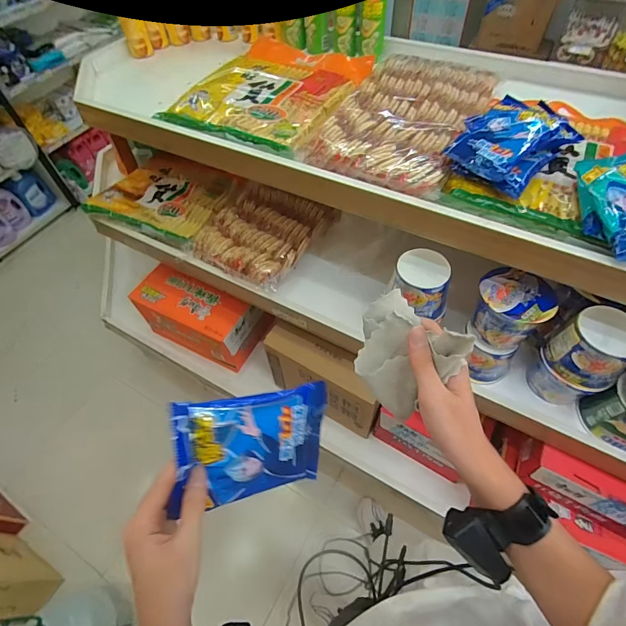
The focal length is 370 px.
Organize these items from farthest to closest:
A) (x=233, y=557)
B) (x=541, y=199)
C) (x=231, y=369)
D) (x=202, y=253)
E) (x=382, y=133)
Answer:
1. (x=233, y=557)
2. (x=231, y=369)
3. (x=202, y=253)
4. (x=382, y=133)
5. (x=541, y=199)

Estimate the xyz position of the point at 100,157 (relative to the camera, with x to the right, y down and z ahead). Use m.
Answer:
(-0.750, -0.549, 1.309)

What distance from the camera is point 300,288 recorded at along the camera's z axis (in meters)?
0.95

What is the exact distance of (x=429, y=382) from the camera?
347 mm

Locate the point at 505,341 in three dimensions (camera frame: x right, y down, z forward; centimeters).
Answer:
(36.5, 5.4, 70.4)

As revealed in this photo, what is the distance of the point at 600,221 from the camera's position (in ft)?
1.86

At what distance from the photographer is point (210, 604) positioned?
2020 millimetres

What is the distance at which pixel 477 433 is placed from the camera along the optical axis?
0.34 m

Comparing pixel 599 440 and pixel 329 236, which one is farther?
pixel 329 236

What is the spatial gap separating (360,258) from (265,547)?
2.01 metres

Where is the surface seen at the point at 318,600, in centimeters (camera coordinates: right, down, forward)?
(2.0, 99.4, 128.3)

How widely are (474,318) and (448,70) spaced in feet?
1.94

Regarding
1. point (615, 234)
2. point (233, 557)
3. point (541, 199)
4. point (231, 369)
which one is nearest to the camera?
point (615, 234)

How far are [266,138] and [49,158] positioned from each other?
7.283 ft

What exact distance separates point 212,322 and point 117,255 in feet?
2.18

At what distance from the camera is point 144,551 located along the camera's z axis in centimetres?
31.7

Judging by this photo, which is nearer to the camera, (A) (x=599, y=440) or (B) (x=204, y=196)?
(A) (x=599, y=440)

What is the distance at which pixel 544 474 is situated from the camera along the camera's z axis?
29.74 inches

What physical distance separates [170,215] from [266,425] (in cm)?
88.8

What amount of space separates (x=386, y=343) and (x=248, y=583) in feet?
7.70

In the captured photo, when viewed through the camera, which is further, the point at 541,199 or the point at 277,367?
the point at 277,367

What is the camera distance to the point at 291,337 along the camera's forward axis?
3.351 feet

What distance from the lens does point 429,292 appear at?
0.72 m
